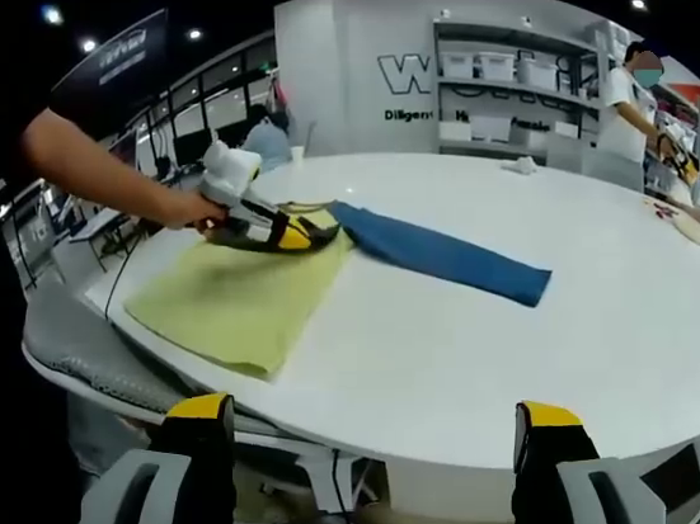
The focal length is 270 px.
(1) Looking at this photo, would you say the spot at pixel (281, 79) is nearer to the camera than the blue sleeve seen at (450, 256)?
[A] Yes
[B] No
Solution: B
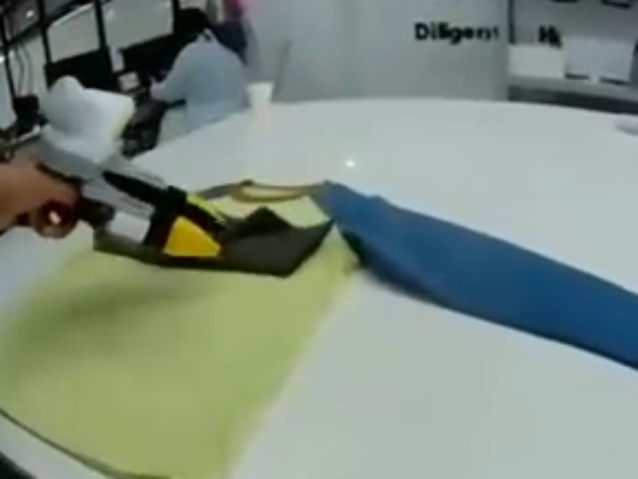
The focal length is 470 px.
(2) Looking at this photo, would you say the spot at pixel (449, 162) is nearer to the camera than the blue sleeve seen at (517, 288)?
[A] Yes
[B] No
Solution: B
